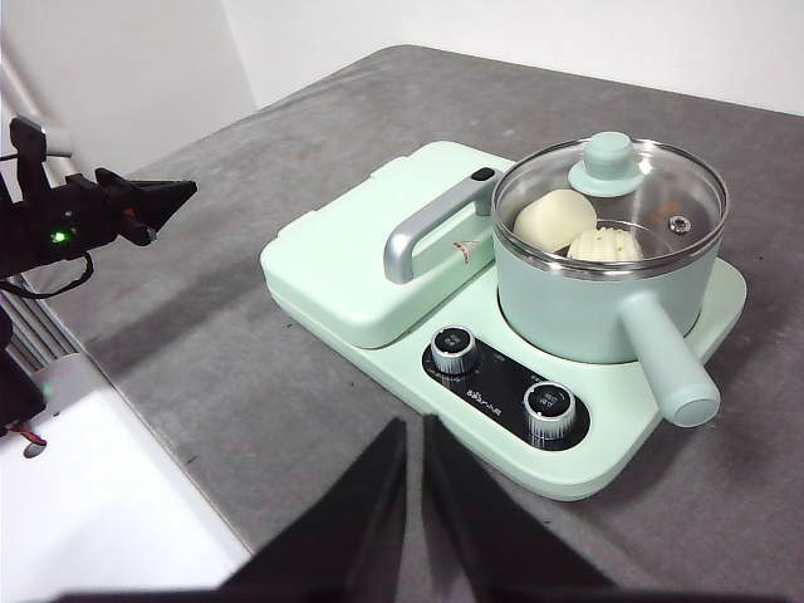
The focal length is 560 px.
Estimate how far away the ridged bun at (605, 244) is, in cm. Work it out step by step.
Real size ≈ 4.6 cm
Endpoints: (570, 244), (638, 244)
Apparent size = 638 - 570 = 68 px
Distance from the camera = focal length * real size / apparent size = 560 * 4.6 / 68 = 37.9 cm
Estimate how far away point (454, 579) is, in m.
0.09
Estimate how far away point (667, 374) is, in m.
0.31
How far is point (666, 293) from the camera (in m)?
0.36
